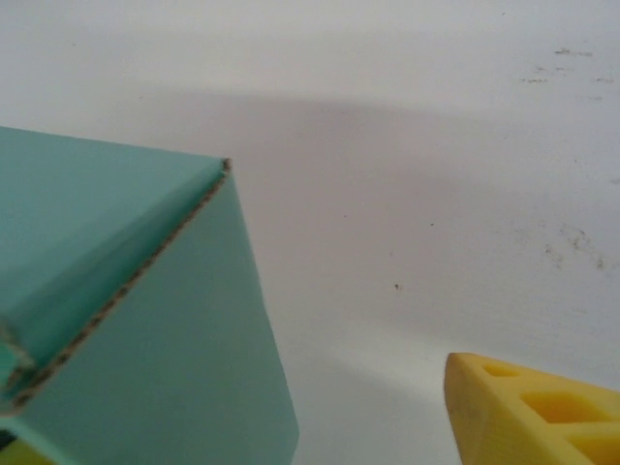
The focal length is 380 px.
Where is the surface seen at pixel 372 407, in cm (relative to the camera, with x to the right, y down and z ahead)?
(3.2, 9.2, 19.7)

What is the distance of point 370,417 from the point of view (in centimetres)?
19.6

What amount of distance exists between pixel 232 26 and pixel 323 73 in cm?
11.1

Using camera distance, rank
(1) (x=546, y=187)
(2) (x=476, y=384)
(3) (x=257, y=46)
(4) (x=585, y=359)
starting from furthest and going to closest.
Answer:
1. (3) (x=257, y=46)
2. (1) (x=546, y=187)
3. (4) (x=585, y=359)
4. (2) (x=476, y=384)

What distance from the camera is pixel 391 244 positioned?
228 mm

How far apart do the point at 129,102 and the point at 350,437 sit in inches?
12.54

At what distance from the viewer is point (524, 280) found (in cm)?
20.3

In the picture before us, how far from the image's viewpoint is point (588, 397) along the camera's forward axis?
6.6cm

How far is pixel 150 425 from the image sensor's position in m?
0.067

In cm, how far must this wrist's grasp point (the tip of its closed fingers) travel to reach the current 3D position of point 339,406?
12.3

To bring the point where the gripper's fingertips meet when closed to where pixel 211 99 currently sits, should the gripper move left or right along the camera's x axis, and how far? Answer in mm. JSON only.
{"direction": "left", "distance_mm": 84}

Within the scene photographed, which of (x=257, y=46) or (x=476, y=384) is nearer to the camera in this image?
(x=476, y=384)

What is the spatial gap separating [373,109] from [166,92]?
183 millimetres

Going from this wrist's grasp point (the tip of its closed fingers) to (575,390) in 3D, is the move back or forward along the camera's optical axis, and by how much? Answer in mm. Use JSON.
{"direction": "back", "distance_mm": 25}

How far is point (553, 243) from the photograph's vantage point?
20.7 centimetres

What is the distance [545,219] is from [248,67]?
249mm

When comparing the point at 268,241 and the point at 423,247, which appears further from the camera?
the point at 268,241

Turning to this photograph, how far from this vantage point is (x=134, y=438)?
0.205 ft

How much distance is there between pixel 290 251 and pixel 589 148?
0.190 meters

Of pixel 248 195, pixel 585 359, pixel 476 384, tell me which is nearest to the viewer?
pixel 476 384

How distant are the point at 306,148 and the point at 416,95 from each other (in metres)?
0.086

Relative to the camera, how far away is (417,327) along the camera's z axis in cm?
20.7

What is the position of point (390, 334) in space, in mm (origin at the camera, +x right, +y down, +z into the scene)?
(44, 57, 209)

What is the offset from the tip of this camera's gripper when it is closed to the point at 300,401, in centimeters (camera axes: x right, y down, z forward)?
(-0.7, 5.7, 11.3)

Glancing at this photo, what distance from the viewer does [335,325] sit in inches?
8.57

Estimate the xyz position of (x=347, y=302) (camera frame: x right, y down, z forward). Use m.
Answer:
(0.021, 0.041, 0.221)

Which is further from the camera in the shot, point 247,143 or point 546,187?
point 247,143
